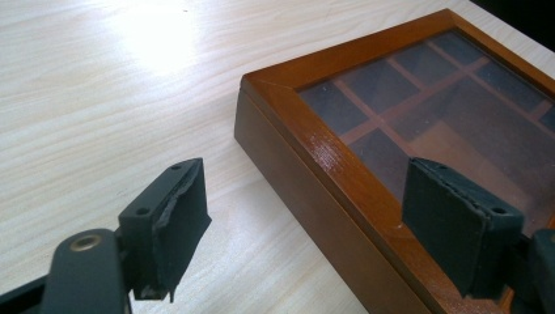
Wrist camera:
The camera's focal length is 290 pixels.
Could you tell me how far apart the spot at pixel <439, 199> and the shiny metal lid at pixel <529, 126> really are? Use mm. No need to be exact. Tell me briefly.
This photo doesn't show any shiny metal lid.

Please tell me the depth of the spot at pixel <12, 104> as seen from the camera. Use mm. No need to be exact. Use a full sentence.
Seen from the camera, the spot at pixel <12, 104> lies at a depth of 199 mm.

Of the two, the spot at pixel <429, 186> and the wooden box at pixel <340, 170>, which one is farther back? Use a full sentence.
Depth comparison of the spot at pixel <429, 186> and the wooden box at pixel <340, 170>: the farther is the wooden box at pixel <340, 170>.

